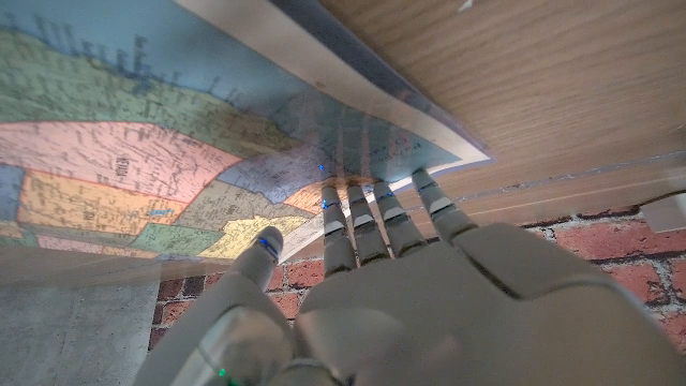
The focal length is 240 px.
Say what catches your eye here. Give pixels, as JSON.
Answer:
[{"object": "paper", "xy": [139, 139]}]

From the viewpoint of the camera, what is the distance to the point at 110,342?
0.735 metres

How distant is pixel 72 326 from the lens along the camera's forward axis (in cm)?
66.8

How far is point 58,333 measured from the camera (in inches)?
25.34

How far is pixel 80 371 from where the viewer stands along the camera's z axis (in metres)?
0.668
